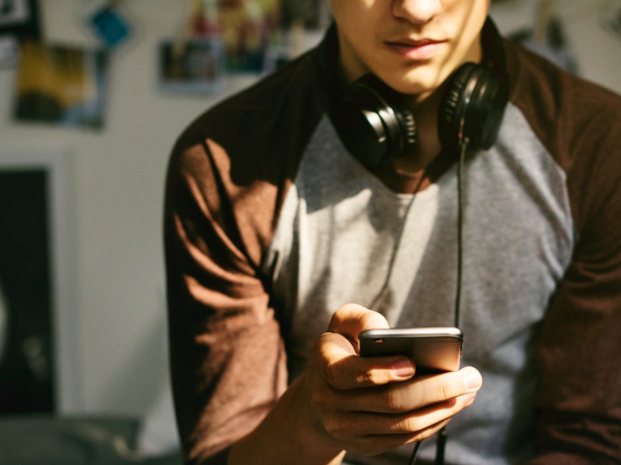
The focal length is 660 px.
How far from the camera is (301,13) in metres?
1.44

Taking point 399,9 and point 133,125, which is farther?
point 133,125

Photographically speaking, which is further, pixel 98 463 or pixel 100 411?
pixel 100 411

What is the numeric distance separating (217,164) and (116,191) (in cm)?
87

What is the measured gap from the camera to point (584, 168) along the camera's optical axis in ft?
2.49

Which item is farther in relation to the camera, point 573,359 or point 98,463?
point 98,463

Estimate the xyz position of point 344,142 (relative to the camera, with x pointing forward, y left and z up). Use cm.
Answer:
(76, -4, 10)

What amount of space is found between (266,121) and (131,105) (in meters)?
0.82

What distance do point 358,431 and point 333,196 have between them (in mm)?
312

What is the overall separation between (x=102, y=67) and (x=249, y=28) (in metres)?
0.34

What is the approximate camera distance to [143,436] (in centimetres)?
126

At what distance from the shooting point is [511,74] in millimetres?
783

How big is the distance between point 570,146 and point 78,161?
1.18 m

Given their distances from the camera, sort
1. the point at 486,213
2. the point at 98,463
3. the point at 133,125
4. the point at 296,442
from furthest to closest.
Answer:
the point at 133,125 > the point at 98,463 > the point at 486,213 > the point at 296,442

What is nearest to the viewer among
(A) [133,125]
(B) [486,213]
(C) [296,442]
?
(C) [296,442]

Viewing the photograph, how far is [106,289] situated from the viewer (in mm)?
1623

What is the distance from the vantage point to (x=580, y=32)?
4.38 feet

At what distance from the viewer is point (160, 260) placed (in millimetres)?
1590

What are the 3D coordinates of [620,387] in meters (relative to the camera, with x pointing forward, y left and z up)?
(0.79, -0.38, -0.19)

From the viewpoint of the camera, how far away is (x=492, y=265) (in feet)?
2.56

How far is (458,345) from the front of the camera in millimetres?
490

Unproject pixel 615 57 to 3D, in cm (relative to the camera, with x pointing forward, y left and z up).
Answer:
(133, -63, 36)

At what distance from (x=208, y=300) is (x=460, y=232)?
30cm
